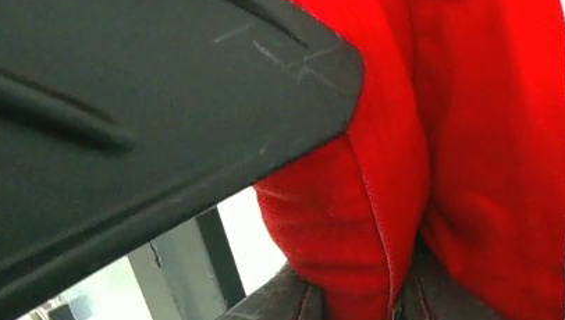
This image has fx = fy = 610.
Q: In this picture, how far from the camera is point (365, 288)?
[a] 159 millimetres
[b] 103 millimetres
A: [b]
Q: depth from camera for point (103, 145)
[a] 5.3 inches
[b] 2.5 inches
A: [b]
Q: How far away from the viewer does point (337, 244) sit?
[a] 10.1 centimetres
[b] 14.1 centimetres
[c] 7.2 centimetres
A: [a]
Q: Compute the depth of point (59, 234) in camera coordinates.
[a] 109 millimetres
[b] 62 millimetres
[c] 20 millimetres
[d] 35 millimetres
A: [b]
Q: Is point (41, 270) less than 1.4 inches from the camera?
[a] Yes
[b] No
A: [b]
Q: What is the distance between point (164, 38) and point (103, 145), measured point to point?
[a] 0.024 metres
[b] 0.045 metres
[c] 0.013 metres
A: [c]
